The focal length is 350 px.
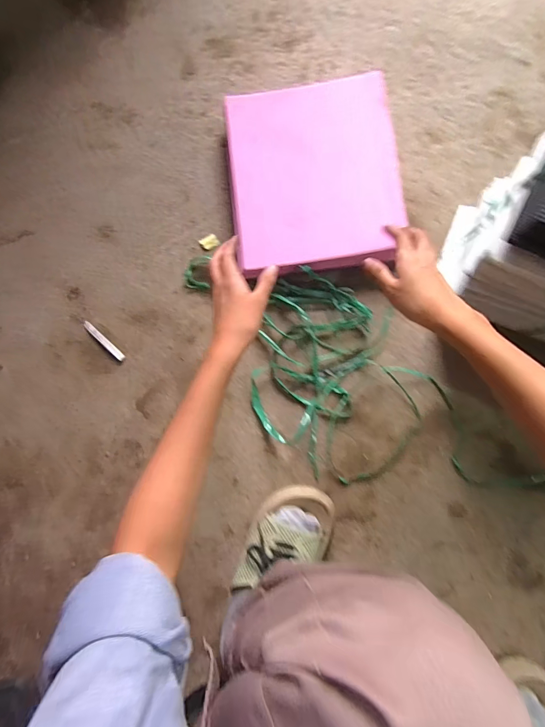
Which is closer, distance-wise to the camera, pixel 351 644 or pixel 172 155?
pixel 351 644

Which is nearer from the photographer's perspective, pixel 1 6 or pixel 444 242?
pixel 444 242

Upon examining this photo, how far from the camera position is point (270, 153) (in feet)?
1.736

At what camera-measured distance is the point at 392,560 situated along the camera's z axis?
506 mm

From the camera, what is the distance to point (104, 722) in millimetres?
188

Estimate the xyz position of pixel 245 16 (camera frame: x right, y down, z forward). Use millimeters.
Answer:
(-49, -623, 624)

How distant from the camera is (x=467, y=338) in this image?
0.307 meters

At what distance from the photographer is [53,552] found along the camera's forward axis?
0.541 metres

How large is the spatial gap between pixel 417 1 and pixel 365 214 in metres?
0.456

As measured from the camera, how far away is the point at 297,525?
481 millimetres

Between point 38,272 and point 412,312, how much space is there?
58.7 cm

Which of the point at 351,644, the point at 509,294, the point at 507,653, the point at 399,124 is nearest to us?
the point at 351,644

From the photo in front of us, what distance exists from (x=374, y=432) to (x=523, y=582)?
292 mm

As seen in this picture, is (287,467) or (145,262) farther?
(145,262)

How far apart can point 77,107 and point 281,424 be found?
0.670 metres

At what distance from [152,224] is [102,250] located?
9.3 cm

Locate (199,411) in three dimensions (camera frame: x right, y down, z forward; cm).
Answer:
(-6.8, 4.5, 33.1)

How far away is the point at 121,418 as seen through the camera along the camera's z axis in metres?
0.555

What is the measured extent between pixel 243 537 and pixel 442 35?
89.1 cm

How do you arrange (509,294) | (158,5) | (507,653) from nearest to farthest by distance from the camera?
1. (509,294)
2. (507,653)
3. (158,5)

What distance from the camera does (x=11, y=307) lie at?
0.582m

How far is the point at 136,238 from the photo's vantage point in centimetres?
59.4

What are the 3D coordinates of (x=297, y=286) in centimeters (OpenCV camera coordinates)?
(4.0, -12.0, 54.0)
